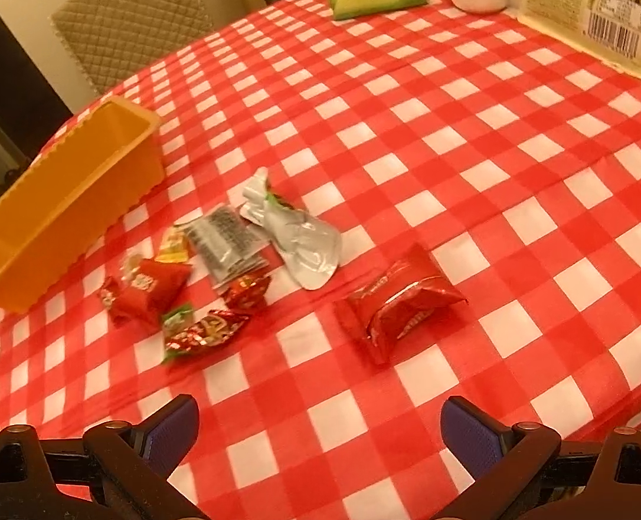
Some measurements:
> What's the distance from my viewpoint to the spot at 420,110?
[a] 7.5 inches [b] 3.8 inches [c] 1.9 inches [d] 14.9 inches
d
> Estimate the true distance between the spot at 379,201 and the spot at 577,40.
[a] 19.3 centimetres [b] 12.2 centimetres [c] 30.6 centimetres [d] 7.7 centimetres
c
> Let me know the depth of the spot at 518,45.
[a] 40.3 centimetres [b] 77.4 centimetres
a
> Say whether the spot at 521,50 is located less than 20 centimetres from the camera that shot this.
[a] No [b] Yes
a
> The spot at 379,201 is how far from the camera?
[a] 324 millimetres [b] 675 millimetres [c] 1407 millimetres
a
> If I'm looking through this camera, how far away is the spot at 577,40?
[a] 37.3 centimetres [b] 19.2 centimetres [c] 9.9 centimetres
a
